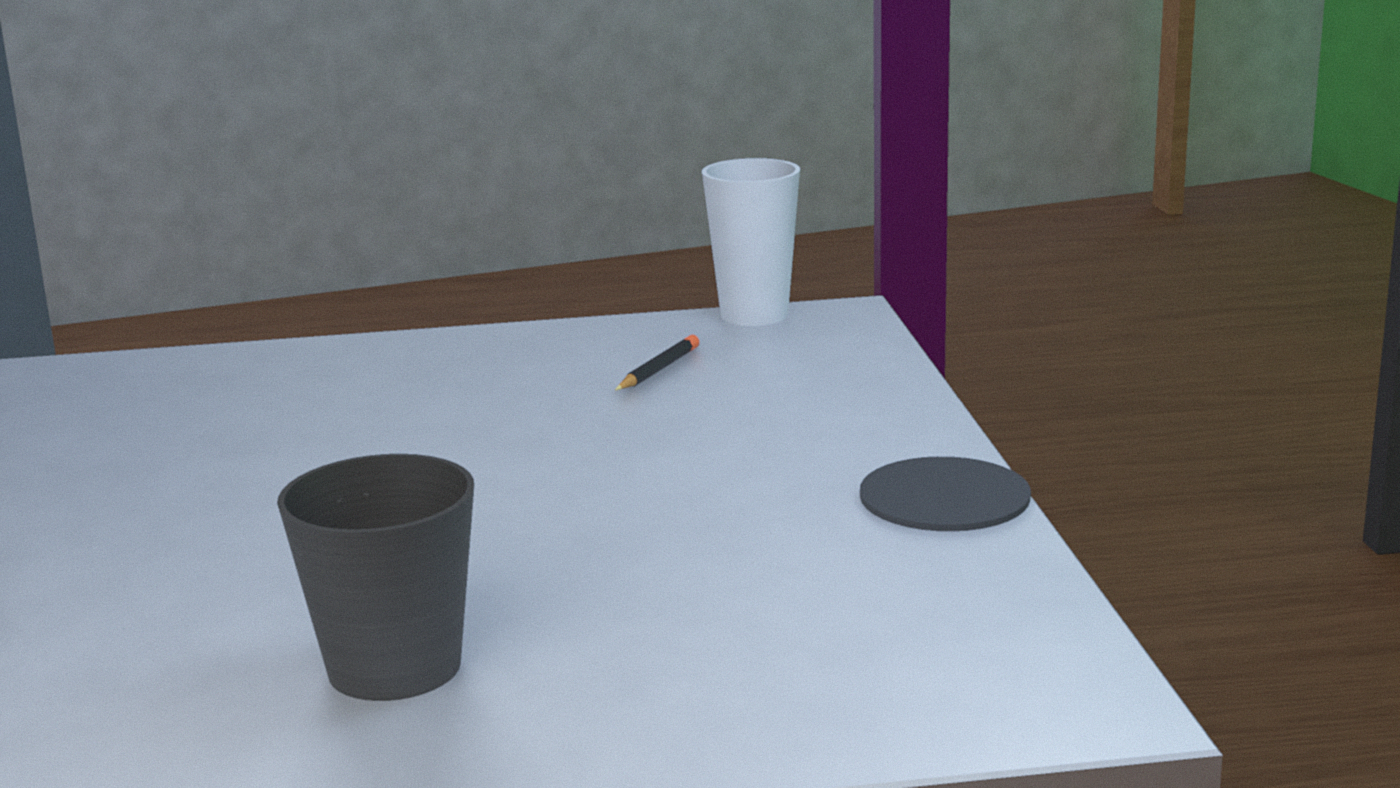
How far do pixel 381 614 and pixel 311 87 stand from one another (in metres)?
3.092

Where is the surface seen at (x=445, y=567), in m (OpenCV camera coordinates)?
(-0.110, 0.075, 0.804)

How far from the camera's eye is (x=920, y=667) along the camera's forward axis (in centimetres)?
83.1

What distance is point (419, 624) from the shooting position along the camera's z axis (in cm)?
80.6

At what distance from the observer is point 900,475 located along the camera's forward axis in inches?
40.31

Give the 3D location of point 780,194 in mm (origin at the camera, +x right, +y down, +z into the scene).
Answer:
(54, -134, 1249)

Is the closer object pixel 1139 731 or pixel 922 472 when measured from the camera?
pixel 1139 731

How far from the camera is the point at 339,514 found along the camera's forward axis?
2.790 feet

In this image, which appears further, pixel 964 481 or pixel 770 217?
pixel 770 217

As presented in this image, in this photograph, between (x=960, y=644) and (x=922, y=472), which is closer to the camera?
(x=960, y=644)

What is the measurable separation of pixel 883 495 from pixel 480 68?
9.754 ft

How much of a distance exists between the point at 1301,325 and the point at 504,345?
2.551 metres

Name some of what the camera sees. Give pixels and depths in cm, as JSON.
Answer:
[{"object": "coaster", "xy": [945, 493], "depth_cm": 99.9}]

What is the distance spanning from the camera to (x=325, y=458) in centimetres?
108.5

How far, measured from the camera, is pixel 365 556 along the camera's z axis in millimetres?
782

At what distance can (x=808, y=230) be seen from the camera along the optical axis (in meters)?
4.181

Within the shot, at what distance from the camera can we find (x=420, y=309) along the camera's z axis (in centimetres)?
375.1

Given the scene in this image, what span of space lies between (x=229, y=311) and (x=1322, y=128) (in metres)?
2.596
